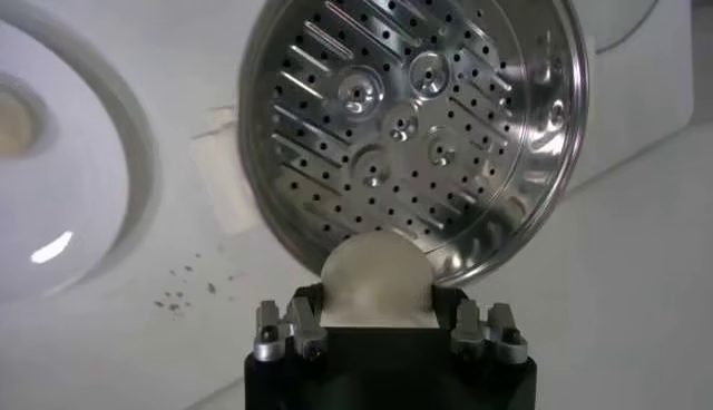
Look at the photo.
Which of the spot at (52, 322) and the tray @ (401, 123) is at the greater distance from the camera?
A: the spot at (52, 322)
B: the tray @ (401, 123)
A
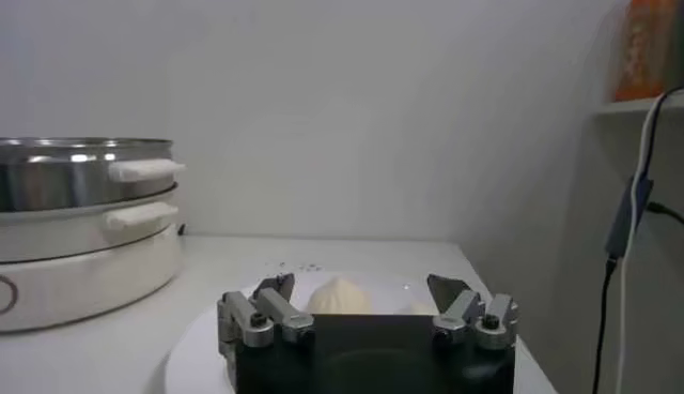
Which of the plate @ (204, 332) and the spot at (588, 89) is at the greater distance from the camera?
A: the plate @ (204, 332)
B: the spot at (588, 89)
B
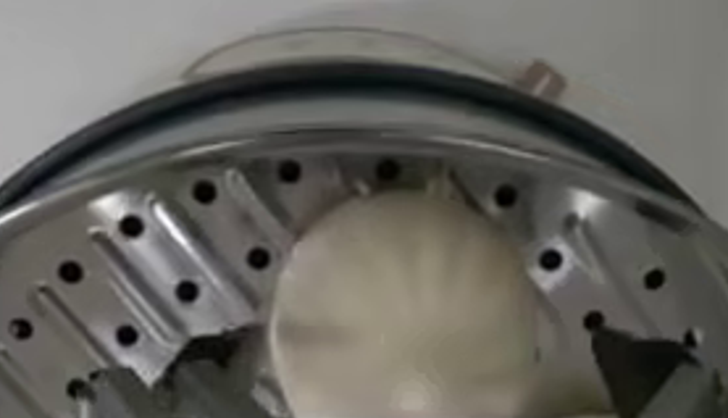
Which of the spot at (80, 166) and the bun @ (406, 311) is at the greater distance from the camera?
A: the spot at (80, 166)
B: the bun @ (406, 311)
B
